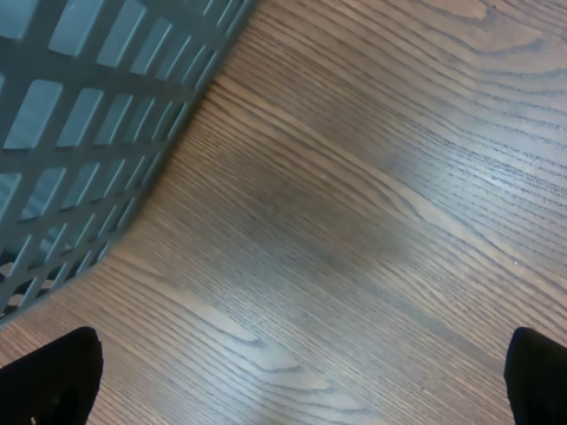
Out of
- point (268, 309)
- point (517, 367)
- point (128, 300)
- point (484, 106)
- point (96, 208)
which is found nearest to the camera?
point (517, 367)

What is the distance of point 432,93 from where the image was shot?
254 mm

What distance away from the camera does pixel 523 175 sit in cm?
24.9

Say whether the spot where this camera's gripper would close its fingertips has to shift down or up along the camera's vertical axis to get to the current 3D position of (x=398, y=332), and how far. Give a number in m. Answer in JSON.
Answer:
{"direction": "down", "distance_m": 0.056}

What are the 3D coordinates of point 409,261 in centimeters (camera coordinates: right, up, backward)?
(9.1, -3.6, -27.5)

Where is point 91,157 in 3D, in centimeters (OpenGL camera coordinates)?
(-8.8, 2.5, -17.9)

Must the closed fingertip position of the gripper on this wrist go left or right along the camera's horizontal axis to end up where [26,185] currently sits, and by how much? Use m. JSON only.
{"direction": "left", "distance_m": 0.100}

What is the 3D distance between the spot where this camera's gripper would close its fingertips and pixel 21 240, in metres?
0.14

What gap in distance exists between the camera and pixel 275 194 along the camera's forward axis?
0.947 ft

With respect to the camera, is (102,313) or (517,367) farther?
(102,313)

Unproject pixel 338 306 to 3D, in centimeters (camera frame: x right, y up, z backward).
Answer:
(4.2, -7.2, -29.2)

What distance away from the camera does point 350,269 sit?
0.28 metres

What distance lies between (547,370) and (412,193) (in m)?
0.20

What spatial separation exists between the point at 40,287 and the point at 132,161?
8.8cm

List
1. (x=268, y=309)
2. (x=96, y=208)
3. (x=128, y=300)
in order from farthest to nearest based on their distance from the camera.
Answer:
1. (x=128, y=300)
2. (x=268, y=309)
3. (x=96, y=208)

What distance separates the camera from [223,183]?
296mm

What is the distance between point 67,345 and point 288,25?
24.8 cm

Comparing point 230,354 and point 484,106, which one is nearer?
point 484,106

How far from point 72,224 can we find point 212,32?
12.9cm

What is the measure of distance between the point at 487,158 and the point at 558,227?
0.07 meters

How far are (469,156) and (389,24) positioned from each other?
0.10m

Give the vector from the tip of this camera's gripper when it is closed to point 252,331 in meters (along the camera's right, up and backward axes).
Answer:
(-0.028, -0.062, -0.216)

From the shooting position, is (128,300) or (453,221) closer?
(453,221)

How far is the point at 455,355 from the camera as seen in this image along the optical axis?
278mm

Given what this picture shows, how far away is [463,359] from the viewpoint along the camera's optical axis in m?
0.28

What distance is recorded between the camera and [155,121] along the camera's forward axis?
0.718 feet

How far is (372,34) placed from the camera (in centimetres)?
25.6
